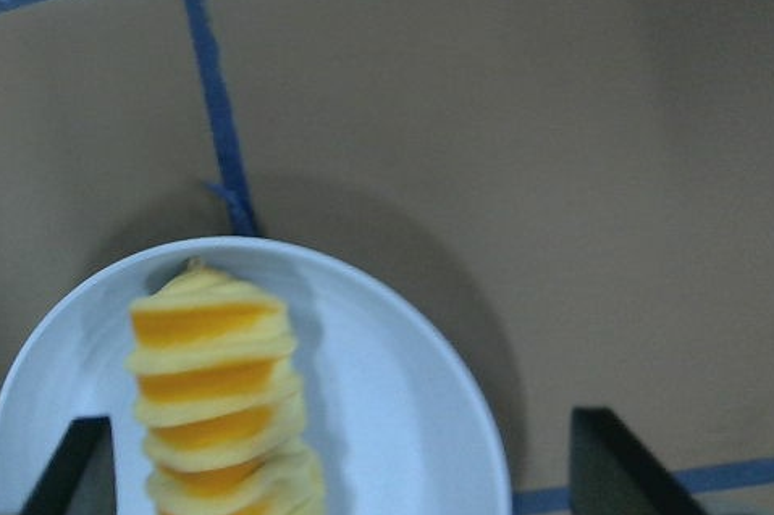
Which way is the plate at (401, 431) from the gripper, left or right? Format: JSON
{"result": "right"}
would 9 inches of forward travel leave the gripper short of the plate
Format: JSON
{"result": false}
In the tool frame, what's the up-or-down component of the offset to the plate from the tool axis? Give it in inches. Format: JSON Count down as positive.
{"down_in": 2.4}
